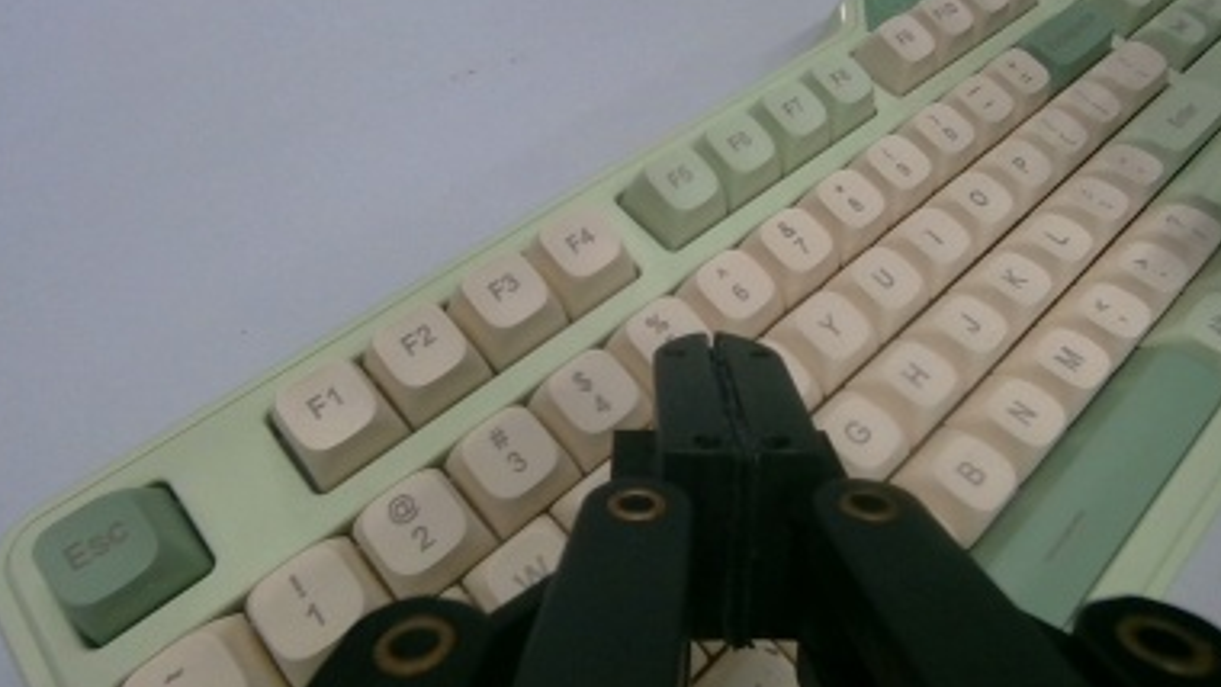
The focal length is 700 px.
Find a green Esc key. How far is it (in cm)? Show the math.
Location: (123, 553)
Edges: (87, 506), (154, 607)
Size in the image = sqrt((154 - 87)**2 + (607 - 506)**2) = 121 px
Physical size ~ 1.9 cm
Depth = focal length * physical size / size in the image = 700 * 1.9 / 121 = 11.0 cm
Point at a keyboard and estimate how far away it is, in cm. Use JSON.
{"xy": [959, 213], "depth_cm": 16.3}
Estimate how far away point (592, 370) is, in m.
0.13
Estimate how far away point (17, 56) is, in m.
0.22
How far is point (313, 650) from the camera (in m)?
0.10
